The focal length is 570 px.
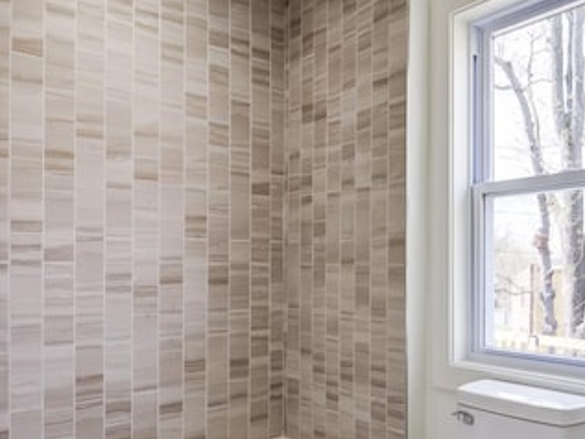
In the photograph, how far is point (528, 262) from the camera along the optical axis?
1905mm

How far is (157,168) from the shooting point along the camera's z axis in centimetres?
244

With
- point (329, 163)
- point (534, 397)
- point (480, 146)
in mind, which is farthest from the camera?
point (329, 163)

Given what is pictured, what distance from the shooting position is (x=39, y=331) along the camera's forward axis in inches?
85.9

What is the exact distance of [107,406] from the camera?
2.28m

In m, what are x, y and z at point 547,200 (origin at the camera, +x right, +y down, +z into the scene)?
(0.88, -0.07, 1.86)

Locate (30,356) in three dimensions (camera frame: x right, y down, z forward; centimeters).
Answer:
(-87, 48, 216)

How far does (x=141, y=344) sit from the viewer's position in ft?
7.73

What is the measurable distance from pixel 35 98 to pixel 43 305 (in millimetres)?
716

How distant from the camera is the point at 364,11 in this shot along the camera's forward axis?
2.35m

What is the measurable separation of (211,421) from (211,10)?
174 cm

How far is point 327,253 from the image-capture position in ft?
8.09

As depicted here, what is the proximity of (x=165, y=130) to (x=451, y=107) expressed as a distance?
114cm

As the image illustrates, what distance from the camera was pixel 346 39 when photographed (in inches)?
96.2

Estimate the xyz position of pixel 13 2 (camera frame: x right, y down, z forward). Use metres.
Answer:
(-0.90, -0.72, 2.23)

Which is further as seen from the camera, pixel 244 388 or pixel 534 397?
pixel 244 388

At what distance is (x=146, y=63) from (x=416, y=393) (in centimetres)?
165

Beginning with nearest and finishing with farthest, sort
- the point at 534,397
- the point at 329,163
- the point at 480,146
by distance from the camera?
the point at 534,397 < the point at 480,146 < the point at 329,163

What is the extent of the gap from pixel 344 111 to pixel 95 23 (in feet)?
3.15

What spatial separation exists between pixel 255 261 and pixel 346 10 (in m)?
1.15

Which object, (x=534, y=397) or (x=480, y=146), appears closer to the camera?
(x=534, y=397)

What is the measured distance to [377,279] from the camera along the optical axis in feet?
7.24

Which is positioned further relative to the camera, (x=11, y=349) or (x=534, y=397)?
(x=11, y=349)
